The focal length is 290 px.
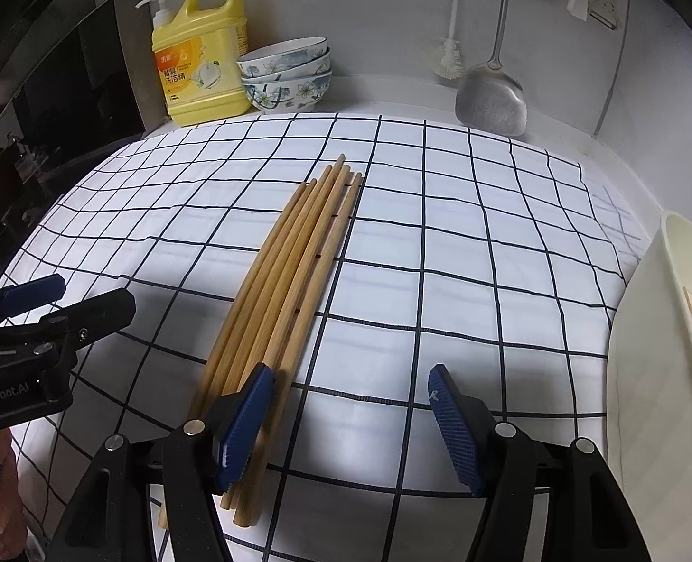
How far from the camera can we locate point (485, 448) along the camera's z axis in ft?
0.208

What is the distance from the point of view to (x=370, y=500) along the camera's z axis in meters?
0.091

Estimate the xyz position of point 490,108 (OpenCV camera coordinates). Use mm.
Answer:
(169, -208, 270)

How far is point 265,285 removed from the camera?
0.510 feet

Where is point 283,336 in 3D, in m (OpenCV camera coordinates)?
(-0.030, 0.027, 0.137)

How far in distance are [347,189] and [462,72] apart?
289 millimetres

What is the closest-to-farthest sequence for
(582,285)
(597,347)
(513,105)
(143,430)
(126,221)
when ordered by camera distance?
(143,430) → (597,347) → (582,285) → (126,221) → (513,105)

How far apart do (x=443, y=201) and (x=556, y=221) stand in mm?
107

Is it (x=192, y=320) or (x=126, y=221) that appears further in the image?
(x=126, y=221)

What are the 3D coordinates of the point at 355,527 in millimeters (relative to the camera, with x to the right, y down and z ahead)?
(3, 96, 84)

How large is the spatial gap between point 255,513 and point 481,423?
0.094 metres

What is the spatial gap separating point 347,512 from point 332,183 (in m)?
0.210

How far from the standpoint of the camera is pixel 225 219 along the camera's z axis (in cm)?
19.7

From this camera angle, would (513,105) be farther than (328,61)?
No

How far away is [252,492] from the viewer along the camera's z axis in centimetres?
8.9

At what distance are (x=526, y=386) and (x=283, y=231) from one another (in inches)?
6.60

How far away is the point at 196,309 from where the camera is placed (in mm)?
150

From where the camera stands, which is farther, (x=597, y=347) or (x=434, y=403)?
(x=597, y=347)

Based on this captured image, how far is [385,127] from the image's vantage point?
0.879 ft

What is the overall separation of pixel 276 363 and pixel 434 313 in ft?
0.274

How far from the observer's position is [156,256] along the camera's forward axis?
0.177m

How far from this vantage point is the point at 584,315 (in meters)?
0.142

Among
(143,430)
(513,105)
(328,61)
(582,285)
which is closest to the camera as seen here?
(143,430)
